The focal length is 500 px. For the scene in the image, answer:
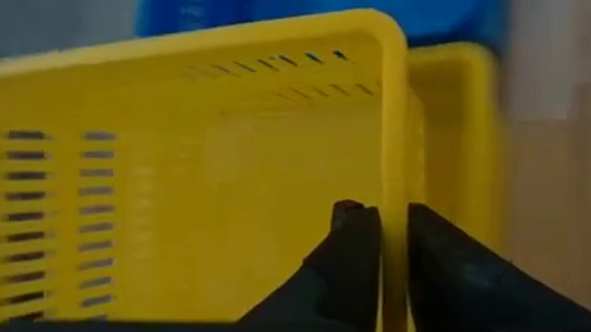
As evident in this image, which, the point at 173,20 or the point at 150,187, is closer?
the point at 150,187

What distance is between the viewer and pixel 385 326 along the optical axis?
0.301ft

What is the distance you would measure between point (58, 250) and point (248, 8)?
0.16 m

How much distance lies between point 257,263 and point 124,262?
0.179 ft

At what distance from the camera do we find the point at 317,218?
162 mm

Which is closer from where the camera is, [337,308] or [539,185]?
[337,308]

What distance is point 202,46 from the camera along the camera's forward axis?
0.12 meters

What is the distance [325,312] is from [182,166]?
13.4 cm

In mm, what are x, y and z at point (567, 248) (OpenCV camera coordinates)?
(89, 27, 154)

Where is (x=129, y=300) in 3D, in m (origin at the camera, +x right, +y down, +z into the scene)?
(-0.060, 0.049, 0.192)

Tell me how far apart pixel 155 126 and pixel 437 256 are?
13.9 cm

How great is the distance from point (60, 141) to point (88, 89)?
0.03 m

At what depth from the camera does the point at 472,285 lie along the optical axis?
68mm

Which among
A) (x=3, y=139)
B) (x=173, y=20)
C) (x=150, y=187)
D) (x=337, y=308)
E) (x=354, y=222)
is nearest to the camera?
(x=337, y=308)

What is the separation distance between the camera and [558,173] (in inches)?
6.21

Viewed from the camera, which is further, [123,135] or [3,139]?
[123,135]

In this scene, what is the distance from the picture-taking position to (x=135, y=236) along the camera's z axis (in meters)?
0.19

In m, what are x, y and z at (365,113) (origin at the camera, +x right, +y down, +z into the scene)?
(0.022, -0.016, 0.155)

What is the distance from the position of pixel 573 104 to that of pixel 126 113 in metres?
0.16

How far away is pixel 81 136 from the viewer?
0.614 ft

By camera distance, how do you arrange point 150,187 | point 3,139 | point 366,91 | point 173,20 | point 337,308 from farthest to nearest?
point 173,20
point 150,187
point 3,139
point 366,91
point 337,308

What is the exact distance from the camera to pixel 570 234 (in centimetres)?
15.4

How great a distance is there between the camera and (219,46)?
0.397 feet
